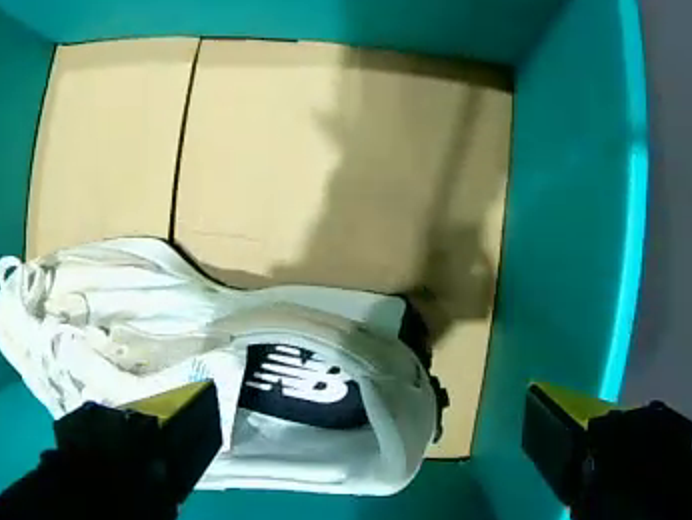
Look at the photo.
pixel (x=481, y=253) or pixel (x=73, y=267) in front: Pixel (x=73, y=267).
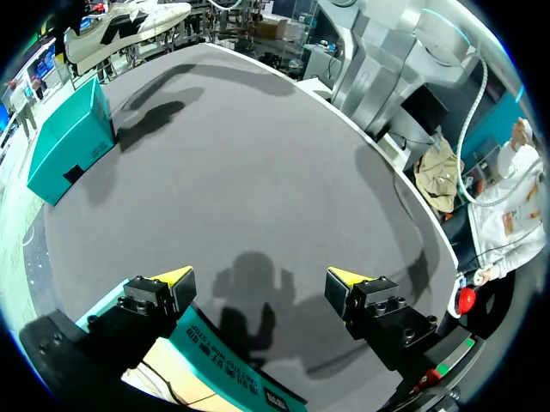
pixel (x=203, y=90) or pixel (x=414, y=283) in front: Pixel (x=414, y=283).
